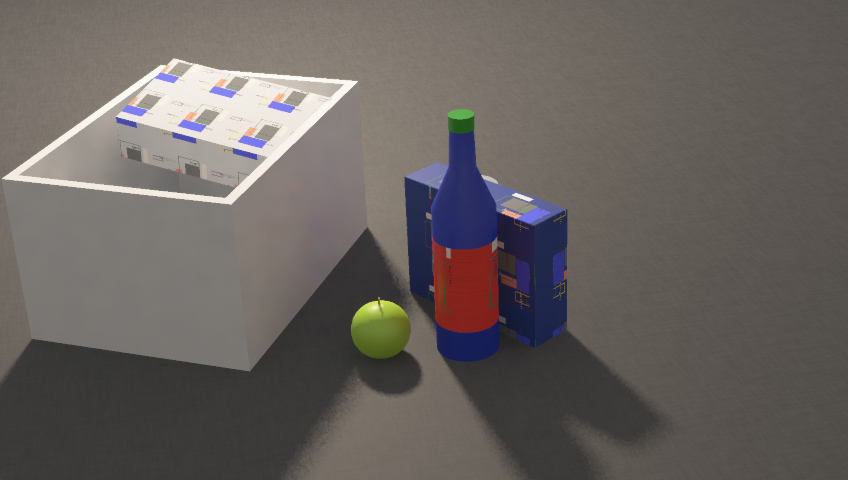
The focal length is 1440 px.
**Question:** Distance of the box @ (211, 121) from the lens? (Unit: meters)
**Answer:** 1.84

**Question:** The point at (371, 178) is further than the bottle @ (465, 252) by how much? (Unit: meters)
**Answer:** 0.55

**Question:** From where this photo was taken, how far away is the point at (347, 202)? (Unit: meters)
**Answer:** 1.96

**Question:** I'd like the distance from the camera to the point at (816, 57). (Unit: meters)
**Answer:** 2.59

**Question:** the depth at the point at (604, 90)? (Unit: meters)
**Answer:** 2.49

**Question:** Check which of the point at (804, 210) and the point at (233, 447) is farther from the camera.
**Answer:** point at (804, 210)

